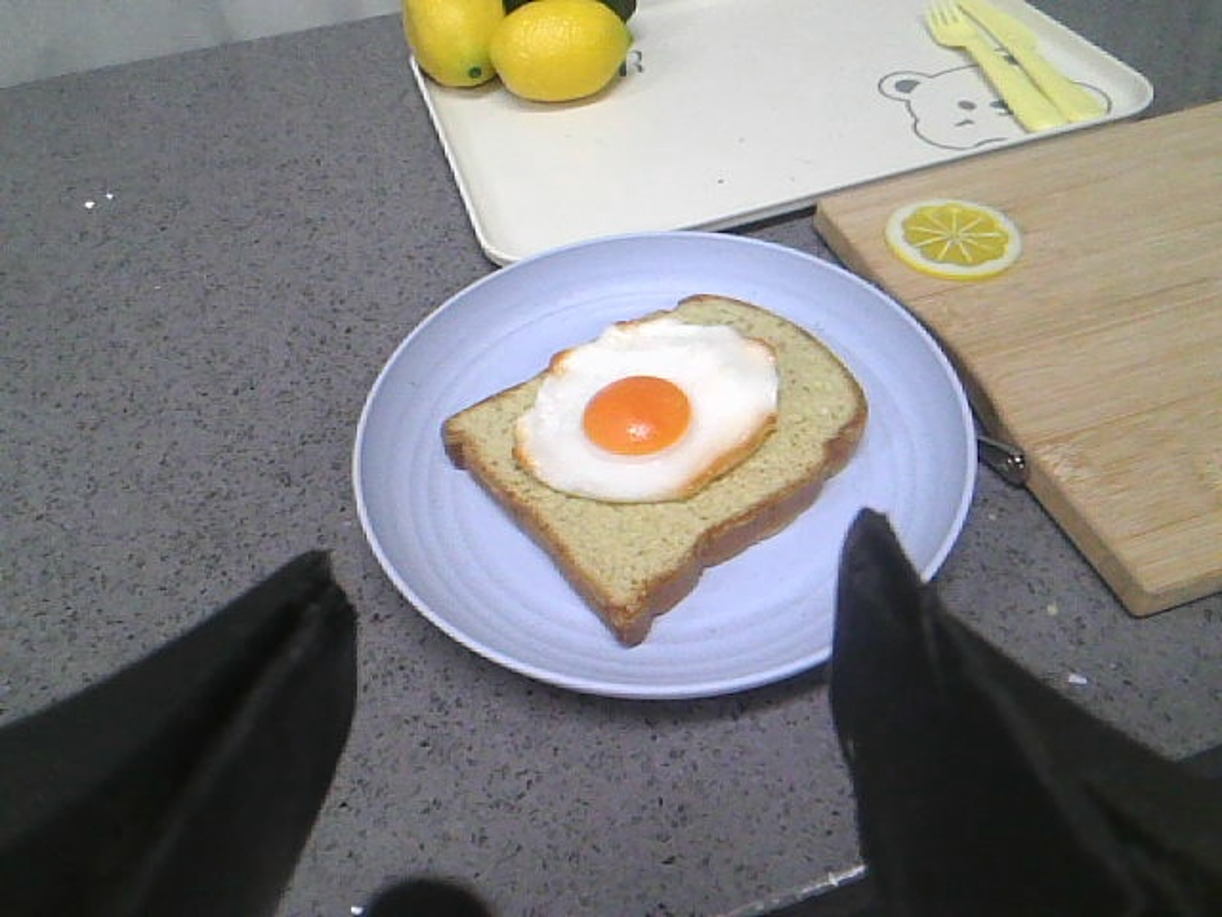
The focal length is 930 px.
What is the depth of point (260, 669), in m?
0.087
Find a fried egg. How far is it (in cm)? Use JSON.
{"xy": [642, 411], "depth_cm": 33.8}
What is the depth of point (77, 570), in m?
0.355
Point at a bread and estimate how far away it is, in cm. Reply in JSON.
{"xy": [634, 558], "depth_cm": 31.1}
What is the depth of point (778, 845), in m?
0.269
